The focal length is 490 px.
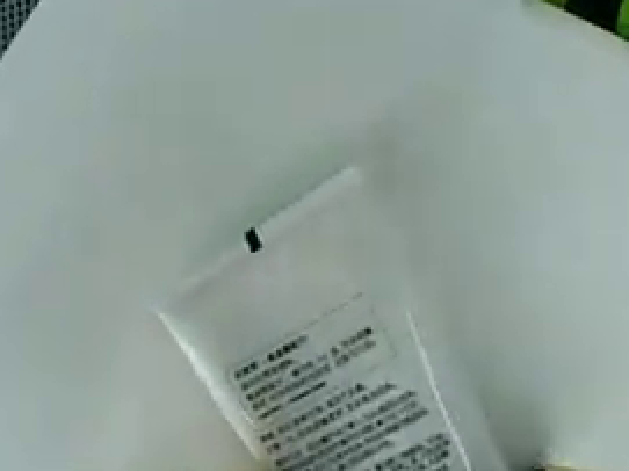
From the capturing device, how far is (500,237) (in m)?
0.112

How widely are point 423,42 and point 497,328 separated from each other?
75 mm

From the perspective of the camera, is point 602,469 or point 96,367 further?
point 96,367

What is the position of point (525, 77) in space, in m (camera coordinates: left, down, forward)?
(-0.052, -0.041, 0.112)

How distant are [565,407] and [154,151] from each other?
128 millimetres

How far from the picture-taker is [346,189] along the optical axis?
4.51 inches

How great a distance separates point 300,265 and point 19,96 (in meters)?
0.117

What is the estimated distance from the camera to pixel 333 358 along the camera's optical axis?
10.5 cm

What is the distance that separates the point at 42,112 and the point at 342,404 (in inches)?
4.99

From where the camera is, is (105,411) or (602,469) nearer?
(602,469)

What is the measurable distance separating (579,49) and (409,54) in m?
0.046

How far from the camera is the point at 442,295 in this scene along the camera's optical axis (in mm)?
114

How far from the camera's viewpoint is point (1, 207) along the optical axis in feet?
0.461

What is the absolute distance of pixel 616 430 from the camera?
104mm

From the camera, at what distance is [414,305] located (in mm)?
104

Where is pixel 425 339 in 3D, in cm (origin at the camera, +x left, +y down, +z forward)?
(-2.4, 2.2, 10.2)

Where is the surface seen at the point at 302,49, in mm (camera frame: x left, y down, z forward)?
(4, -49, 123)

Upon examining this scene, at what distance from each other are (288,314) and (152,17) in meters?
0.096

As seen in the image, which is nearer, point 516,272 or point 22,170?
point 516,272

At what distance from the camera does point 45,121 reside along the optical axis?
5.43 inches

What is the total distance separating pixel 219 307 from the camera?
11.6cm
